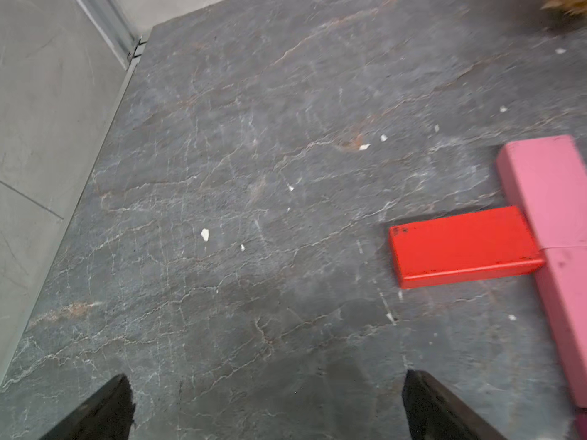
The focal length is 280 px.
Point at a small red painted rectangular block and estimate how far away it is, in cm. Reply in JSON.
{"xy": [475, 246], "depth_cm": 13.6}
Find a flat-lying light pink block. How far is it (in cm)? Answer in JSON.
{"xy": [548, 184], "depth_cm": 14.0}
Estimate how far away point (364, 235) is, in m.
0.169
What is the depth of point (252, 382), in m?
0.152
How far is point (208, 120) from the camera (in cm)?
26.3
